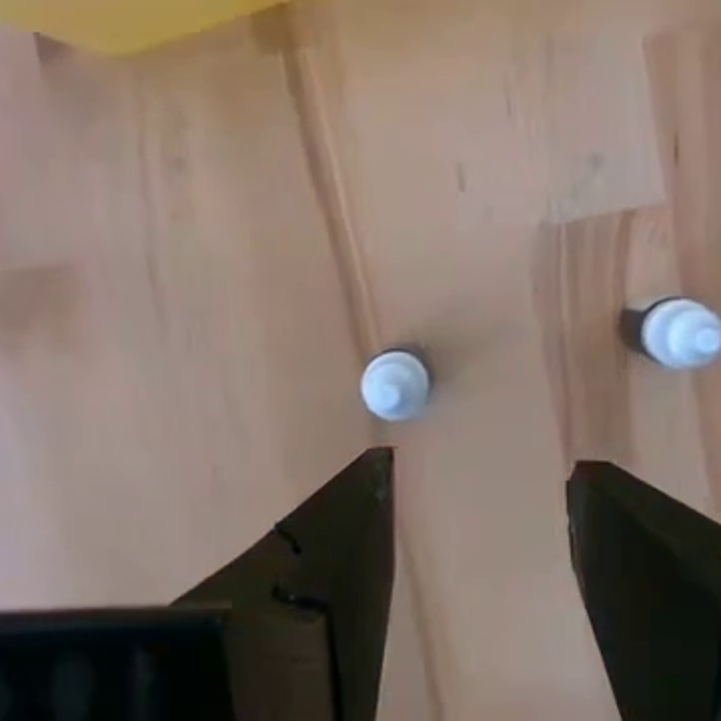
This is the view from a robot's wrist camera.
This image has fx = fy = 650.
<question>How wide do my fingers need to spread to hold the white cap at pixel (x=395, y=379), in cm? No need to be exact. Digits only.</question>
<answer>2</answer>
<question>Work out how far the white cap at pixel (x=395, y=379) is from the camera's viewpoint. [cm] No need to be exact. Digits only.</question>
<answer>16</answer>
